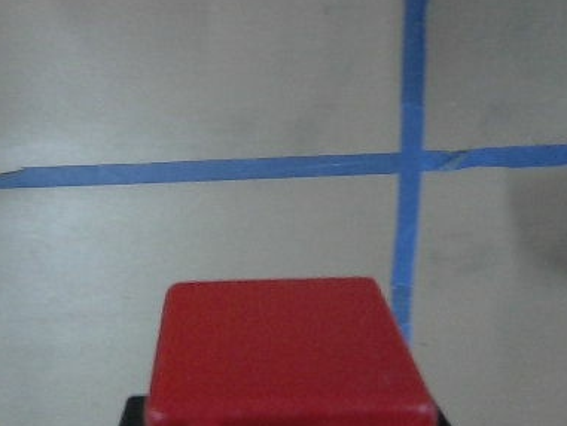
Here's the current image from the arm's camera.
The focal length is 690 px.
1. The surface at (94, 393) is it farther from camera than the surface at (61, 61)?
yes
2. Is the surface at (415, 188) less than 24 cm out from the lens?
no
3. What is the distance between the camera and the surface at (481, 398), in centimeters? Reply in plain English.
I'd say 36.1 cm.
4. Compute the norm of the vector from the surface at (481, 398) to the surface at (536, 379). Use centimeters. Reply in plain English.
Roughly 2.8 cm in a straight line.
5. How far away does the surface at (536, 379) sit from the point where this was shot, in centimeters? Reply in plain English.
The depth is 35.8 cm.
